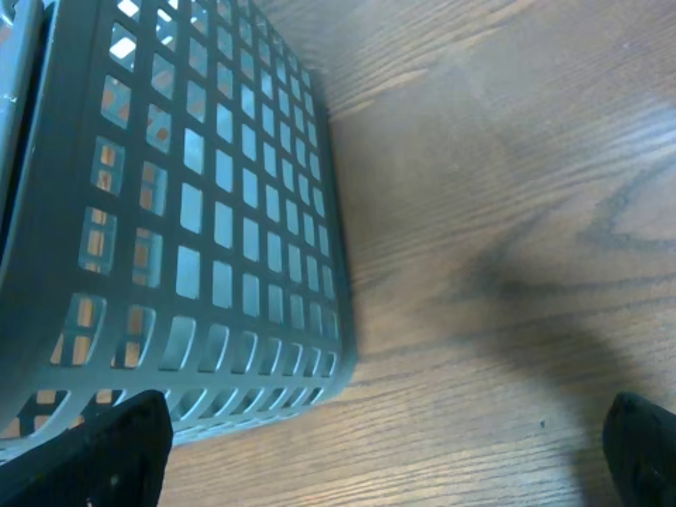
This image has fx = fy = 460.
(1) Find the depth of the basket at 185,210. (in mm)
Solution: 241 millimetres from the camera.
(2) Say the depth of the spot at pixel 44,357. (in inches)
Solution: Looks like 6 inches.
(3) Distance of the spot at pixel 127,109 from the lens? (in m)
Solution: The depth is 0.22 metres.
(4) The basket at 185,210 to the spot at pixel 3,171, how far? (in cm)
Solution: My estimate is 9 centimetres.
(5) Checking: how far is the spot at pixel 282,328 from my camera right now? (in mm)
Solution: I'd say 288 millimetres.
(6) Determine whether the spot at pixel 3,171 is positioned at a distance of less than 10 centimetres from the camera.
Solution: no
